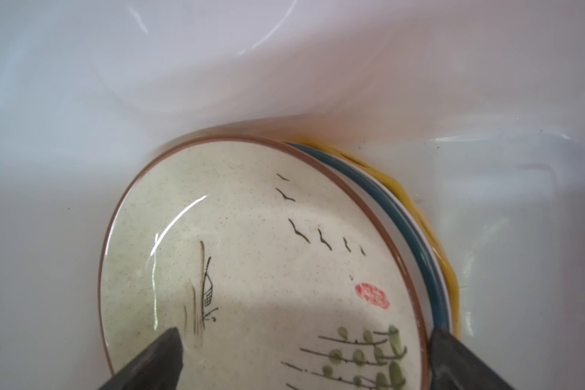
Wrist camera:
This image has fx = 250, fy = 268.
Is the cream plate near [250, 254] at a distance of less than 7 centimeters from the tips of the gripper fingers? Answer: yes
